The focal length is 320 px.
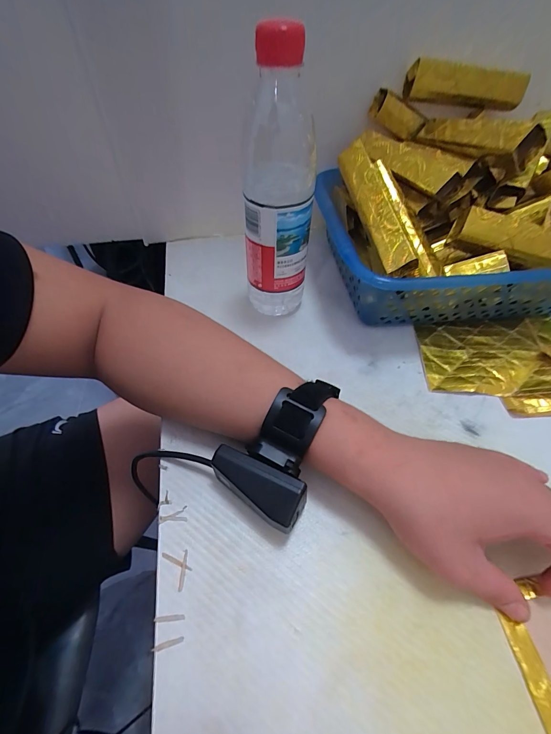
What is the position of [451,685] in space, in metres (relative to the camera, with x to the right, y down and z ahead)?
(0.100, 0.181, 0.185)

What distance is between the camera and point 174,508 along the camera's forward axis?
0.243 m

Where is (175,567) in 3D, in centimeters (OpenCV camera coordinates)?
(-6.7, 13.5, 21.9)

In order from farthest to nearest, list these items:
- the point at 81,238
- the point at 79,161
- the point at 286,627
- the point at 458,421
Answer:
the point at 81,238
the point at 79,161
the point at 458,421
the point at 286,627

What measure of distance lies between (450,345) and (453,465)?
18.1 centimetres

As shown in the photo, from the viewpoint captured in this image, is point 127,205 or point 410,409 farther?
point 127,205

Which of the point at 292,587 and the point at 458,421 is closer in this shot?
the point at 292,587

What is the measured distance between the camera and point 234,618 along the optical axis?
0.663 ft

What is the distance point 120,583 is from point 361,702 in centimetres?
85.3

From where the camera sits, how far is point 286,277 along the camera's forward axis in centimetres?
32.8

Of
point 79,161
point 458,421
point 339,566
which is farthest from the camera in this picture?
point 79,161

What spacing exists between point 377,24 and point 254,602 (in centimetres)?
42.7

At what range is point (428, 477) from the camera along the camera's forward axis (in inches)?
7.90

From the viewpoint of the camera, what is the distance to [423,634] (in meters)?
0.199

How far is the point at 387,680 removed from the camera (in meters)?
0.186

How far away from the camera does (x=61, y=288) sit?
0.242 m

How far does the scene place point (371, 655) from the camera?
7.59 inches

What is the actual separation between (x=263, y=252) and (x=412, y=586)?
0.288 meters

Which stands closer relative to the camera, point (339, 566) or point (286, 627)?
point (286, 627)

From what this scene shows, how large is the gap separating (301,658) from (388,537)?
93 mm

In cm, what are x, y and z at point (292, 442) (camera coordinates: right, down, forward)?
(1.2, 5.2, 22.1)

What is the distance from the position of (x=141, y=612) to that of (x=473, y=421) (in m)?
0.896

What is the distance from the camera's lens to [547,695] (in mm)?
185
